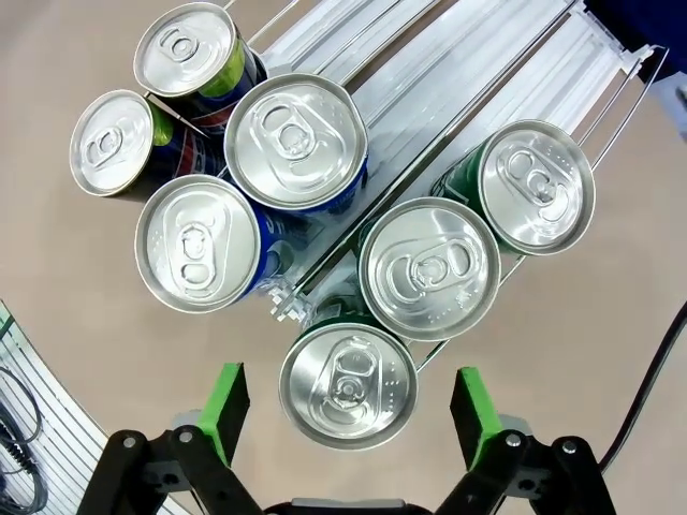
Question: Depth to the spot at pixel 272,354, please. I need it in centimetres.
Answer: roughly 28.4 cm

Question: Depth of the spot at pixel 642,41 from the viewer, in centimetres?
Answer: roughly 22.9 cm

Question: Work out whether the spot at pixel 319,16 or the spot at pixel 481,248 is the more distant one.
Answer: the spot at pixel 319,16

Question: Please tell me the depth of the spot at pixel 495,259 as seen from the camera. I need it in centimetres.
Answer: roughly 13.5 cm

Question: Can you tell if the spot at pixel 324,400 is more than 8.7 cm away from the camera?
Answer: yep

Question: how far is the spot at pixel 149,47 from the spot at pixel 324,400 in real life
I need it in centimetres.
Answer: roughly 17.8 cm

